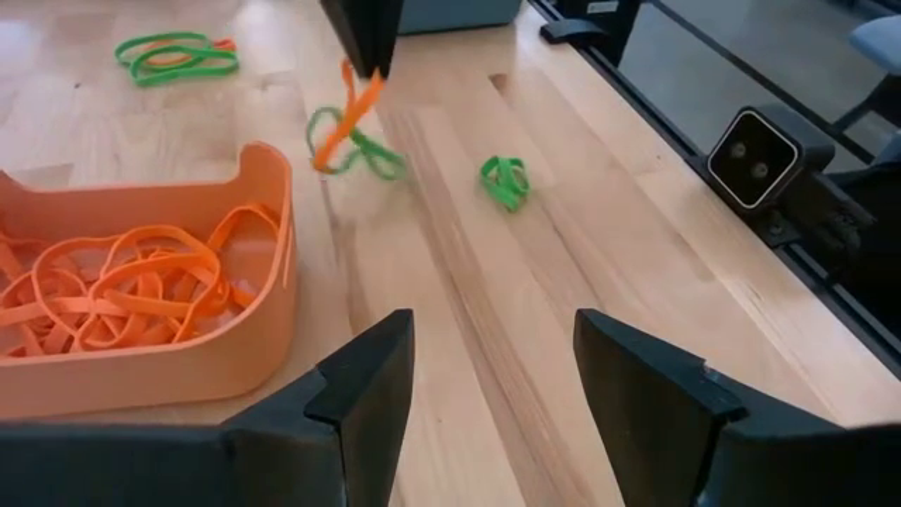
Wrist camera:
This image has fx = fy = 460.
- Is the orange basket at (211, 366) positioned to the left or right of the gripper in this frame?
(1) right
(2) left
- (2)
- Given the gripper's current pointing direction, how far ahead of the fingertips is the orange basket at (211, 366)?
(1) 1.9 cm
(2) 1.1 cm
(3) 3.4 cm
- (3)
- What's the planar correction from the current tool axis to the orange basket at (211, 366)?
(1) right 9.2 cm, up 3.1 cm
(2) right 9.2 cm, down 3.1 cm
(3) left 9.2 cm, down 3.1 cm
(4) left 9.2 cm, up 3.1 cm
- (3)
